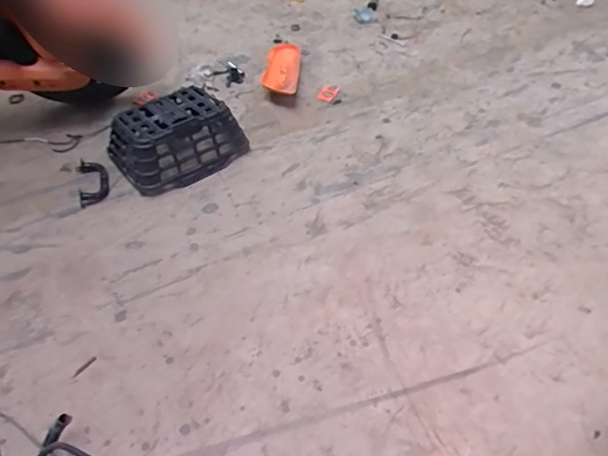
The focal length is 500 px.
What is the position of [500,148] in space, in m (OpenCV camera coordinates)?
(0.515, -0.208, 1.321)

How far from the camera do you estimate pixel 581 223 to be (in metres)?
1.144

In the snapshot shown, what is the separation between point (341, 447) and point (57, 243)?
28.67 inches

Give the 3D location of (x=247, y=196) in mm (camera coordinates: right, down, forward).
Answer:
(-135, -75, 1208)

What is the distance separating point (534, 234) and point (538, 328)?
0.251m

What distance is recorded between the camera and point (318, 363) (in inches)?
36.43

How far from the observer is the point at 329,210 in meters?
1.189

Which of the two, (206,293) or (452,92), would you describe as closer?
(206,293)

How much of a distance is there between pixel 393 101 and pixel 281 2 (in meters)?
0.713

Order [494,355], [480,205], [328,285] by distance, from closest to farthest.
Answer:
[494,355], [328,285], [480,205]

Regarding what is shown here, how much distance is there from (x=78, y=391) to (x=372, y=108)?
1.046 metres

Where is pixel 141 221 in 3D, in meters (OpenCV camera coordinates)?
(-0.369, -0.015, 1.146)

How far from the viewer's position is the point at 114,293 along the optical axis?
101.7 cm

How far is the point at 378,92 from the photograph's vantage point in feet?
4.997

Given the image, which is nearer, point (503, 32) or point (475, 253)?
point (475, 253)

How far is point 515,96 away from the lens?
1.481 meters

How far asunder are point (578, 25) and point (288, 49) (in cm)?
103.2

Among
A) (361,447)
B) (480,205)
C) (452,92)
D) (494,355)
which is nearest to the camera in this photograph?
(361,447)

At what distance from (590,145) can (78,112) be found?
135.7cm

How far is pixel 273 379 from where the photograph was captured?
2.956ft

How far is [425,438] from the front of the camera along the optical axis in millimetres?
827

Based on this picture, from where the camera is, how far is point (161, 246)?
43.13 inches

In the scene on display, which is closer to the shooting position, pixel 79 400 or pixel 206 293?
pixel 79 400
